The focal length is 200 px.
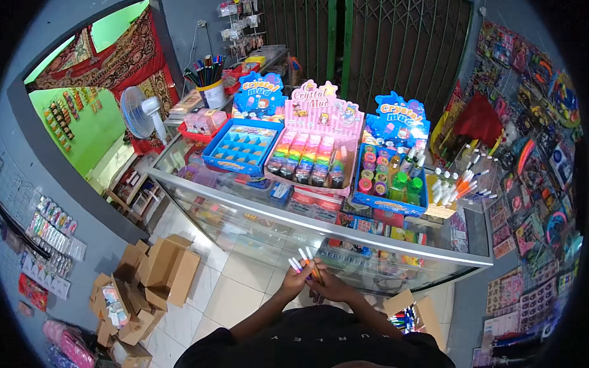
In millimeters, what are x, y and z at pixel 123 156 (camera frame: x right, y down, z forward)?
(-1651, -272, 1343)

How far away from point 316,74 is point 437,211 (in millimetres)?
2272

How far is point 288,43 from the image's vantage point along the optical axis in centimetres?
197.4

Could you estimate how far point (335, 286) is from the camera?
459 millimetres

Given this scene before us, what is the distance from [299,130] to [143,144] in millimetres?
1598

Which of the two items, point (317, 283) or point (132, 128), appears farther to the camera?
point (132, 128)

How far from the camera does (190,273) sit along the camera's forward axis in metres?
1.154

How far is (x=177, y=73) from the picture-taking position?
145.8cm

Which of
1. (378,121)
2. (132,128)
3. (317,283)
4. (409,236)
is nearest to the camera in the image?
(317,283)

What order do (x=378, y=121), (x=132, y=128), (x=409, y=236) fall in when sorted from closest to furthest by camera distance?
(x=378, y=121) < (x=409, y=236) < (x=132, y=128)

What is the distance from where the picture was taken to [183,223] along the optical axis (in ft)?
5.584

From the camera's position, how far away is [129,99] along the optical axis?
2.897ft

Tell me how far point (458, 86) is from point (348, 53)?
1.372 m

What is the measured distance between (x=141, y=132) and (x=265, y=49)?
4.383ft

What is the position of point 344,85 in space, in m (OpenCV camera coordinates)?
(0.638, -1.228, 2.188)

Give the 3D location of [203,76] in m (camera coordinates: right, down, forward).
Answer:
(-0.487, -0.583, 0.861)

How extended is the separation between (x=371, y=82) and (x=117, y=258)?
3.318 metres

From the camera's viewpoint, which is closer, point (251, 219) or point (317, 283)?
point (317, 283)

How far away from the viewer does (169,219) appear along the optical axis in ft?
5.490

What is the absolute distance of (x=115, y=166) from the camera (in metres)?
1.259

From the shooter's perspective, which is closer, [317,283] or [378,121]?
[317,283]

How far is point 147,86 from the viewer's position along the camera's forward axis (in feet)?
3.862

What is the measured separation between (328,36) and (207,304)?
2.968 metres
